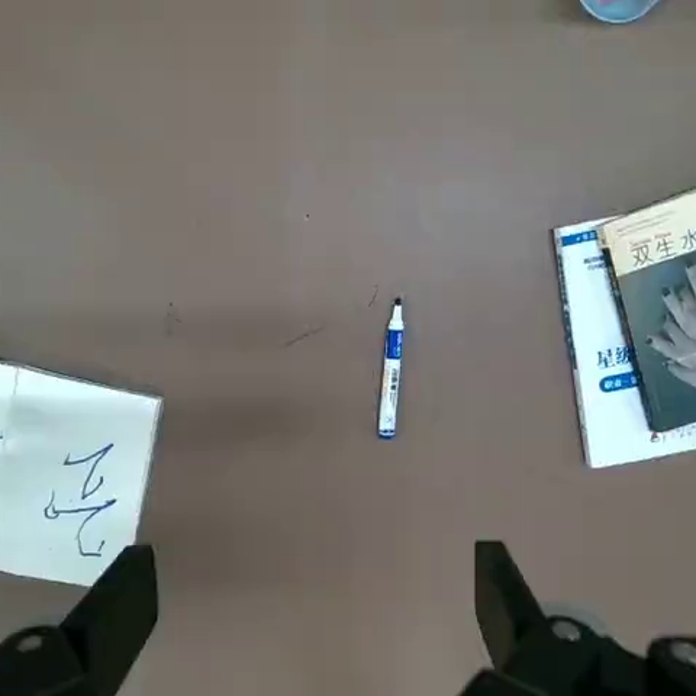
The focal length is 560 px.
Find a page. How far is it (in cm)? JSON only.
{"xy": [70, 489], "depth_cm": 55.8}
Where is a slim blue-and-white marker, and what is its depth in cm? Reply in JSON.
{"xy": [396, 325], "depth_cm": 53.0}
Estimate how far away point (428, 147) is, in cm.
51.5
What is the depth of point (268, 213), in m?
0.524
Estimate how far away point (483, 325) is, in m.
0.540
